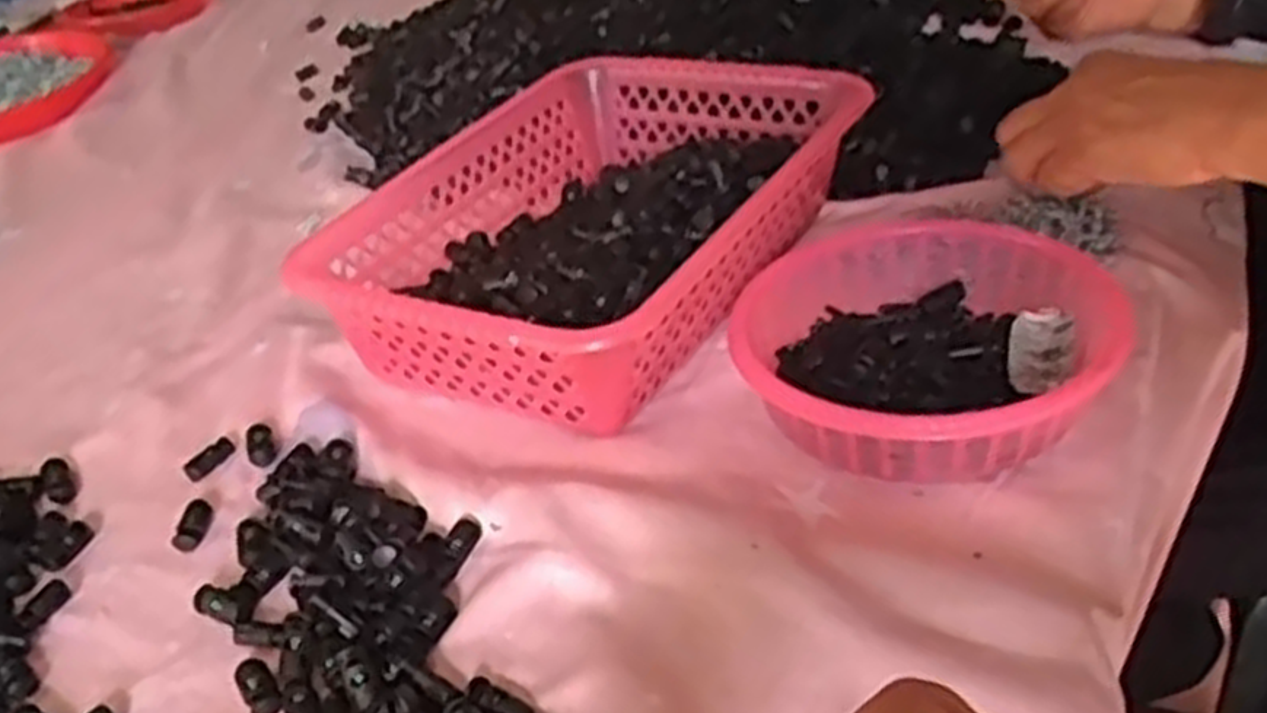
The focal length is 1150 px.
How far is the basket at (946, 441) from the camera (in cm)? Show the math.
Edge pixels: (728, 344), (1134, 344)
Actual size ≈ 19.1 cm
Apparent size = 1134 − 728 = 406 px
Distance from the camera = focal length × actual size / apparent size = 1150 × 19.1 / 406 = 54.1 cm
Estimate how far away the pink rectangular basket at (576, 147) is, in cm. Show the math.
Edge pixels: (287, 280), (873, 95)
Actual size ≈ 34.6 cm
Apparent size = √((873 − 287)² + (280 − 95)²) = 615 px
Distance from the camera = focal length × actual size / apparent size = 1150 × 34.6 / 615 = 64.7 cm
